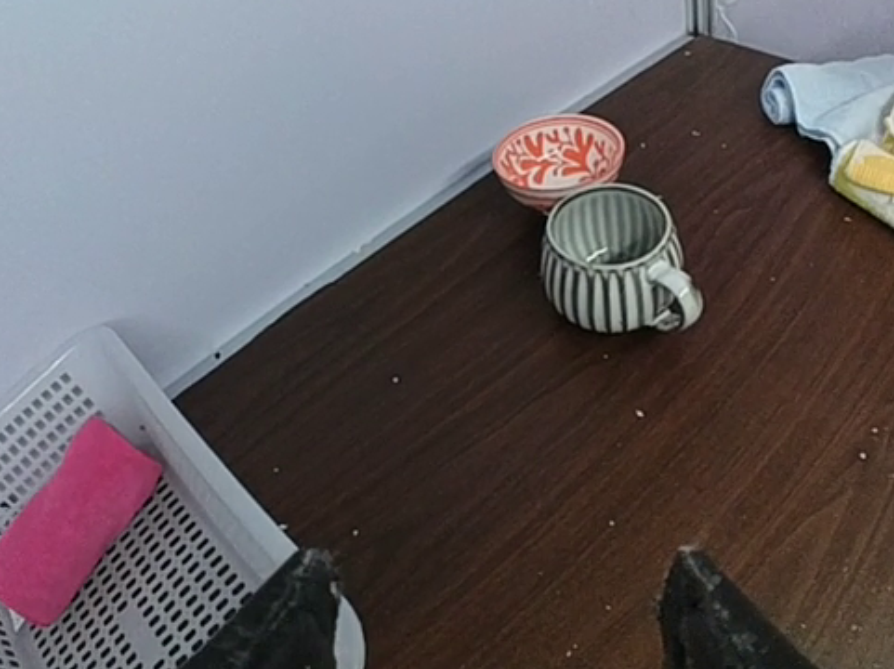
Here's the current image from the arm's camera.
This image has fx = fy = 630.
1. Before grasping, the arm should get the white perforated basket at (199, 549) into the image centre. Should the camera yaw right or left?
left
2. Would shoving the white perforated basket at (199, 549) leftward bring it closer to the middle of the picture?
no
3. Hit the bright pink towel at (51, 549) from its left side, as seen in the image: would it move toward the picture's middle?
yes
